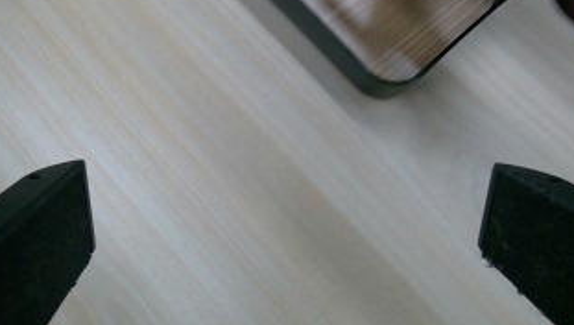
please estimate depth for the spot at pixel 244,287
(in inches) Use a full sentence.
From where the picture was taken, the spot at pixel 244,287 is about 8.5 inches away.

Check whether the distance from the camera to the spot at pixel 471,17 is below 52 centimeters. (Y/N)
Y

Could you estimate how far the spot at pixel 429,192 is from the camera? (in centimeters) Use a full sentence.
Relative to the camera, the spot at pixel 429,192 sits at a depth of 22.4 centimeters.

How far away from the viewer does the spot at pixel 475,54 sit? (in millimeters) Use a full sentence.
Looking through the camera, the spot at pixel 475,54 is about 235 millimeters away.

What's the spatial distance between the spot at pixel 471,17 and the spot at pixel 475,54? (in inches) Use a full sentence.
Between the spot at pixel 471,17 and the spot at pixel 475,54, the distance is 0.8 inches.

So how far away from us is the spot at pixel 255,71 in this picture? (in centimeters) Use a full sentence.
From the viewpoint of this photo, the spot at pixel 255,71 is 23.1 centimeters away.

